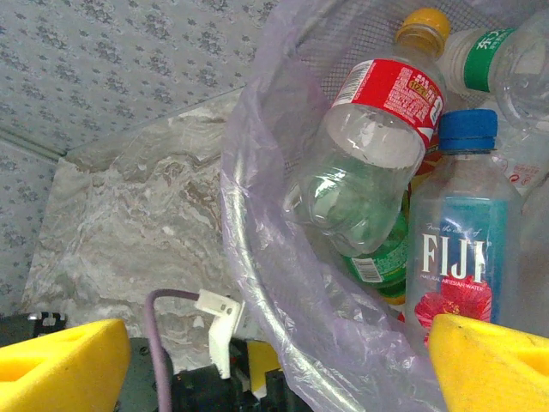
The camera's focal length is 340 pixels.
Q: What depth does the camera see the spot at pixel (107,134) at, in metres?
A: 0.811 m
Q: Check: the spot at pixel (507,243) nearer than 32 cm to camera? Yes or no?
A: Yes
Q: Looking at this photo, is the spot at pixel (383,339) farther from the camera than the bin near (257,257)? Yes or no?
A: No
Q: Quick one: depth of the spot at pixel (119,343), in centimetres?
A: 8.9 cm
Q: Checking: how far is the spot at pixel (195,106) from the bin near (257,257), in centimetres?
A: 58.2 cm
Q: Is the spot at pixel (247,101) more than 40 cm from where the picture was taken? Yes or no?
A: No
